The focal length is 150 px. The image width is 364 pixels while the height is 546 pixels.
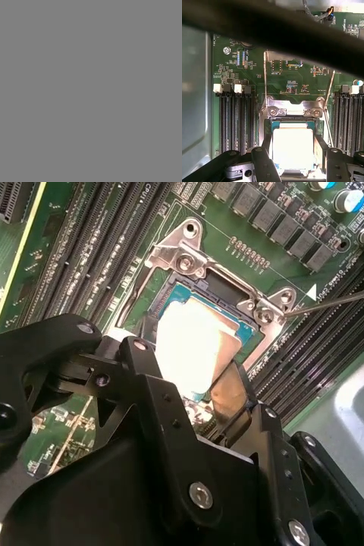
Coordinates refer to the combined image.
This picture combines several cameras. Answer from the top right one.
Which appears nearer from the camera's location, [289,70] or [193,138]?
[193,138]

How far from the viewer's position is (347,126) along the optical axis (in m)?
0.157

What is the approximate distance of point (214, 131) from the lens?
166mm

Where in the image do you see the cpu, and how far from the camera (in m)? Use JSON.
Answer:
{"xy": [292, 146], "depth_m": 0.154}

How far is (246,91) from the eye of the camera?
0.480 feet

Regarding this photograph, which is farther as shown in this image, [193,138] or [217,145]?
[217,145]

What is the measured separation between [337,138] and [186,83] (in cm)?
15.7

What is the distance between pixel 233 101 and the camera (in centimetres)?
16.1

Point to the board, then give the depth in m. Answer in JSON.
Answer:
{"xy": [289, 79], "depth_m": 0.161}

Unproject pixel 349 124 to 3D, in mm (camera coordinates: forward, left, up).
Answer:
(156, -83, -36)

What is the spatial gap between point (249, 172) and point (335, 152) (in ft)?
0.203

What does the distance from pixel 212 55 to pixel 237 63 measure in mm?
29

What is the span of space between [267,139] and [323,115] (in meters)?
0.065

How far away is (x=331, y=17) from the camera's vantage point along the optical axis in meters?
0.140

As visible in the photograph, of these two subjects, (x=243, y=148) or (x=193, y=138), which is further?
(x=243, y=148)

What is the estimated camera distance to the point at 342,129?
0.158 meters

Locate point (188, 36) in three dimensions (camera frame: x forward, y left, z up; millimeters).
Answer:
(129, 70, 46)

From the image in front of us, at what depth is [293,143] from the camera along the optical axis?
6.07 inches

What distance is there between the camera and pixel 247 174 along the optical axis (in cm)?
10.0
